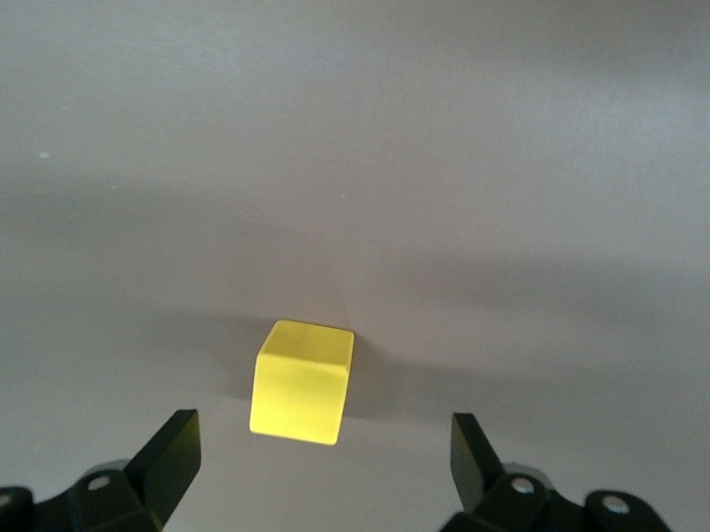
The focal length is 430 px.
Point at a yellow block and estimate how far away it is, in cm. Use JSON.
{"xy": [304, 359], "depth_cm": 22.9}
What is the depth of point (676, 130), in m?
0.23
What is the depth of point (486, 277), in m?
0.26
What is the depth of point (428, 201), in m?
0.25
